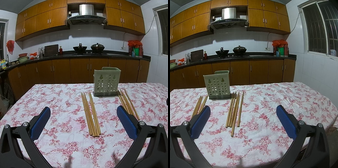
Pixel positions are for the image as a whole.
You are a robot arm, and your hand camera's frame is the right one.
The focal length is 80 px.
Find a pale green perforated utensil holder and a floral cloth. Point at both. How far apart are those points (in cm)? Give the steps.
Pale green perforated utensil holder: pixel (217, 85), depth: about 39.8 cm
Floral cloth: pixel (270, 103), depth: about 37.4 cm
Gap across the image: about 28.4 cm
Depth gap = 39.8 - 37.4 = 2.4 cm
Total distance = sqrt(gap across the image^2 + depth gap^2) = sqrt(28.4^2 + 2.4^2) = 28.5 cm
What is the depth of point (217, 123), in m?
0.264
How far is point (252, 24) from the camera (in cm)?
141.2
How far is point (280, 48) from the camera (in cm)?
180.6
